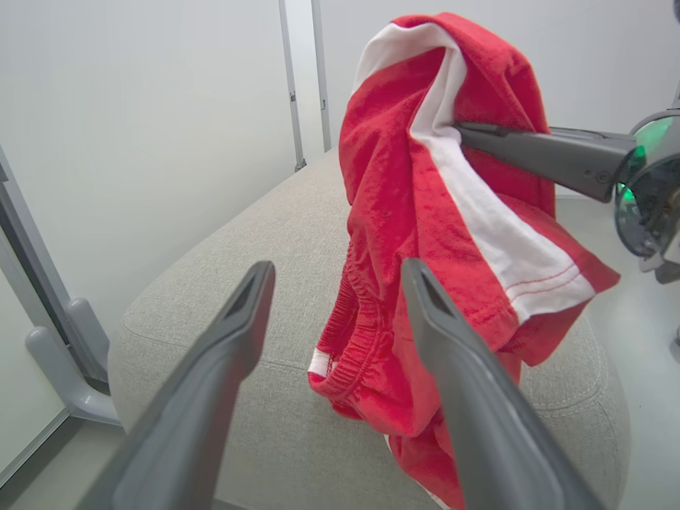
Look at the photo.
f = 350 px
### Is the spot at pixel <197, 112> or is the spot at pixel <442, 304> the farther one from the camera?
The spot at pixel <197, 112>.

### Does the camera see the spot at pixel <26, 70> from a shorter distance than the hanging shorts at <445, 198>? Yes or no?
No.

### Find the distance between the spot at pixel <197, 112> and the hanging shorts at <445, 198>.
Approx. 35.3 inches.

### Which of the spot at pixel <384, 297> and the spot at pixel <321, 174> is the camera farther from?
The spot at pixel <321, 174>.

### What depth does the camera see the spot at pixel <61, 484> at?
Approx. 22.4 inches.

### how far away is the spot at pixel <52, 224> from the spot at pixel <26, 70>
Approx. 9.5 inches.

### How far back from the lens is the spot at pixel <52, 224>?
Approx. 22.3 inches.

